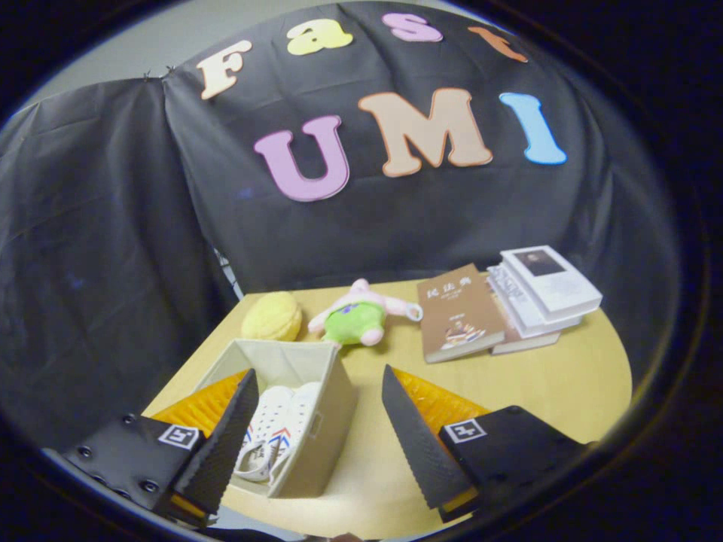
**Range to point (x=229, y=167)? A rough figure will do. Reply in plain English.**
74 centimetres.

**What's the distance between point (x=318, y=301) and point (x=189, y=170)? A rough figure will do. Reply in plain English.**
I get 79 centimetres.

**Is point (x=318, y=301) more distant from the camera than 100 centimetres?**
no

